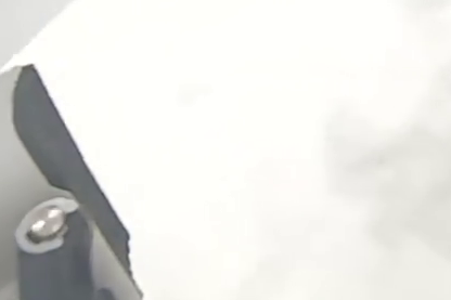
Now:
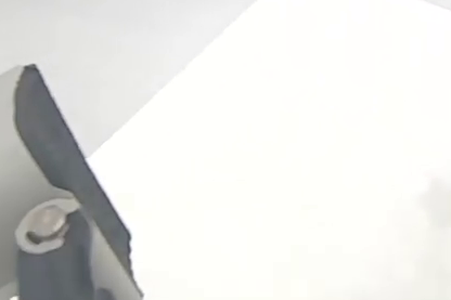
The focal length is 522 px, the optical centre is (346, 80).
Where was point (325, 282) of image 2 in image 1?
[294, 158]
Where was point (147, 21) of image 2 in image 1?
out of view
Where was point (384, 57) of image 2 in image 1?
out of view
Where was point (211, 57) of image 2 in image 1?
out of view
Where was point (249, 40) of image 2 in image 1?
out of view
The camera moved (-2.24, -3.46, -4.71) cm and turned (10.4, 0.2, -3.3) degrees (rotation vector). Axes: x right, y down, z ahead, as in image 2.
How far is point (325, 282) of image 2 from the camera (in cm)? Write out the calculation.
Same point in image 1: (294, 158)
Lens distortion: small
With the camera's turn undone = (294, 158) rotated by (-10.4, -0.2, 3.3) degrees = (282, 255)
Shift in x = 282 - 325 = -43 px
Pixels from centre = 282 - 346 = -64 px
Depth = (focal length * move right - pixels from centre * move ahead) / shift = (522 * (-2.24) - (-64) * (-4.71)) / (-43) = (-1169.28 - 301.44) / (-43) = -1470.72 / (-43) = 34.2 cm
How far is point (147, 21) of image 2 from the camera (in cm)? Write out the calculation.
Same point in image 1: out of view, so can't triangulate
Depth by eye: about 152.4 cm
